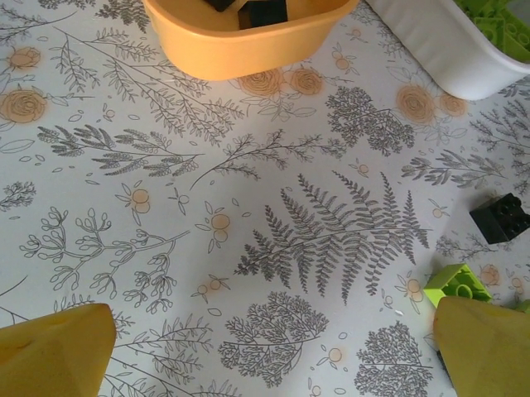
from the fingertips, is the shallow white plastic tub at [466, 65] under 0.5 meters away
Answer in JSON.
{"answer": true}
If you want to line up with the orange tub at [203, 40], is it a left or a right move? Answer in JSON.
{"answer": "left"}
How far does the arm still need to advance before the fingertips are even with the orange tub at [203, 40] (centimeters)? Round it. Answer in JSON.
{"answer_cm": 15}
